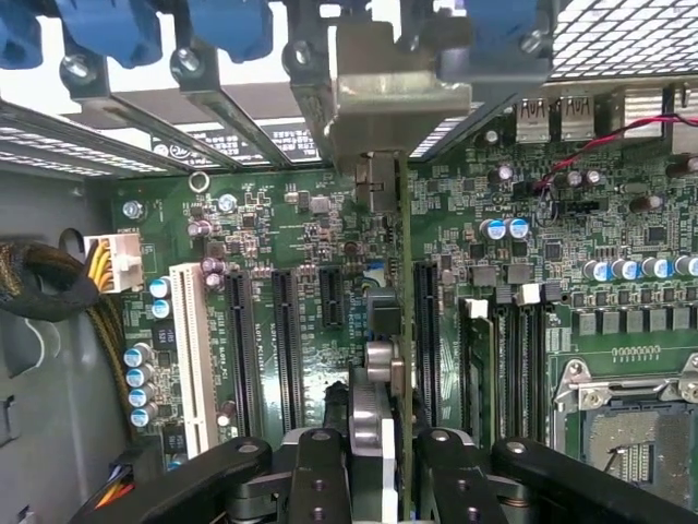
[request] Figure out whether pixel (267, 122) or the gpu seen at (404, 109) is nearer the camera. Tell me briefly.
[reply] Going with the gpu seen at (404, 109).
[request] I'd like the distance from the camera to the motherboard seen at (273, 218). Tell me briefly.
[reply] Depth: 7 in.
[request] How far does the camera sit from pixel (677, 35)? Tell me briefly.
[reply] Looks like 4 in.
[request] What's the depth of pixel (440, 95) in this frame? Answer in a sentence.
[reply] I'd say 3 in.
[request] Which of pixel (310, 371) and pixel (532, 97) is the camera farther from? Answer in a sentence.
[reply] Pixel (310, 371) is the more distant one.
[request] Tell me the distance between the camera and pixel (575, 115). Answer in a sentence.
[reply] It's about 7 in away.
